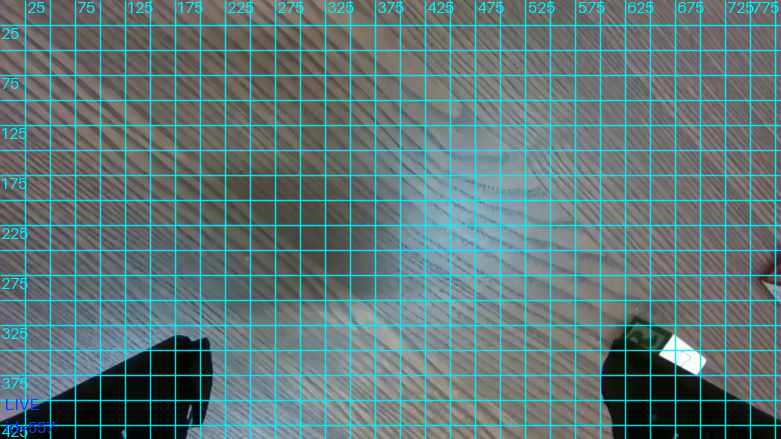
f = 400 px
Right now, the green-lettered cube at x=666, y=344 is 22.0 centimeters from the gripper tips.
